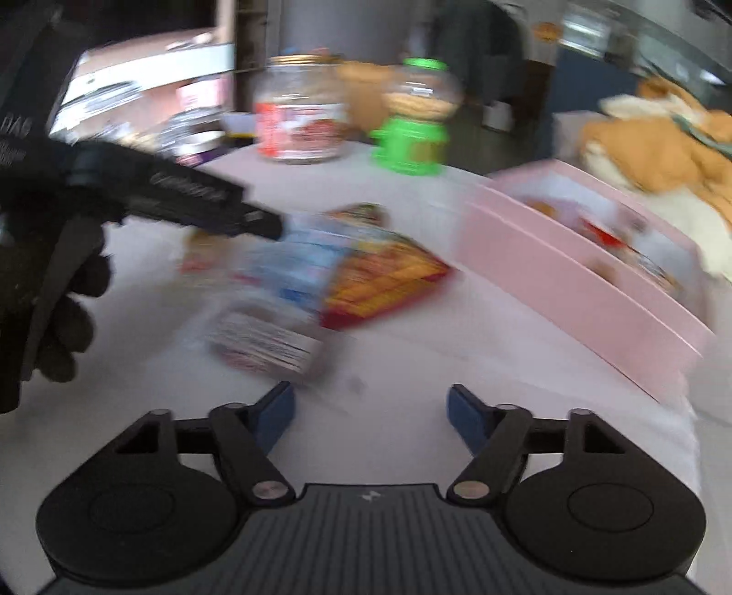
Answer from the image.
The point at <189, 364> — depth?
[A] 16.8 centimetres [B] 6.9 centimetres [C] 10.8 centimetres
[A]
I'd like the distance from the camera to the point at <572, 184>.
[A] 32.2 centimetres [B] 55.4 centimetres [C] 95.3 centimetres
[A]
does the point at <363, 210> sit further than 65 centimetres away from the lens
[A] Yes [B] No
[B]
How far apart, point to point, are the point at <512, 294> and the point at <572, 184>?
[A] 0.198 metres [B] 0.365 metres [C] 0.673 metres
[A]
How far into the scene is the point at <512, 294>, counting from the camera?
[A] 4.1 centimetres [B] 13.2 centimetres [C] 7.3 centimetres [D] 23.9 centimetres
[D]
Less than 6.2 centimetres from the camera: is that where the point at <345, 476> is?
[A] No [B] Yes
[A]
